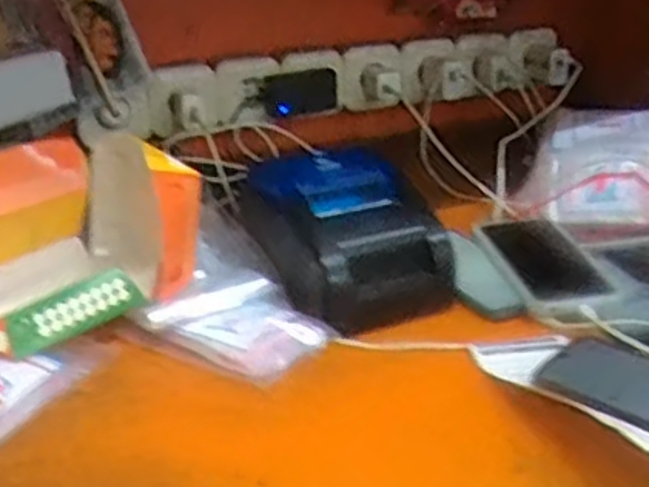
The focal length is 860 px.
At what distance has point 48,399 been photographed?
618 mm

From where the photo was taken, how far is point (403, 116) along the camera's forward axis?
1081mm

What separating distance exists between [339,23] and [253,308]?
0.678 m

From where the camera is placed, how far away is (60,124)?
1.015 metres

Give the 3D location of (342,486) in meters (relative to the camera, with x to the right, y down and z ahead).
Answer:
(0.011, 0.147, 0.520)

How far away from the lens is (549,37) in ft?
3.898

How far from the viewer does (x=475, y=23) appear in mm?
1170

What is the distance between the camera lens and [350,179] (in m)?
0.755

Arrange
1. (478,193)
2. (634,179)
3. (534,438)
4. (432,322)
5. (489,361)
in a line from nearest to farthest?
(534,438) → (489,361) → (432,322) → (634,179) → (478,193)

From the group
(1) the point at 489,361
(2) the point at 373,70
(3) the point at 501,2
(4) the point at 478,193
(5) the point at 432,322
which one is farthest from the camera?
(3) the point at 501,2

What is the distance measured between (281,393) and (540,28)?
833 millimetres

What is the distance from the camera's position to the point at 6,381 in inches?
24.49

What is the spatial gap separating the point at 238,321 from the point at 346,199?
0.155 metres

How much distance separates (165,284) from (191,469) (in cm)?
19.0

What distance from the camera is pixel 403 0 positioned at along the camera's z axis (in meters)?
1.186

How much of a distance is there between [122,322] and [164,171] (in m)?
0.132

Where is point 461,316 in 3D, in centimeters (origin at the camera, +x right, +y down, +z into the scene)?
(11.7, 6.3, 73.4)

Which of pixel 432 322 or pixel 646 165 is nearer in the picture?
pixel 432 322

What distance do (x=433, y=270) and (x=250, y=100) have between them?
1.457 ft

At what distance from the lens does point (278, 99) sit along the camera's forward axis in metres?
1.089

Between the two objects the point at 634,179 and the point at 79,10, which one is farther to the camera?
the point at 79,10

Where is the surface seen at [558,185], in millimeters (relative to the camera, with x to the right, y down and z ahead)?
(240, -59, 876)

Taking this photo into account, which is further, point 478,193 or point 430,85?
point 430,85
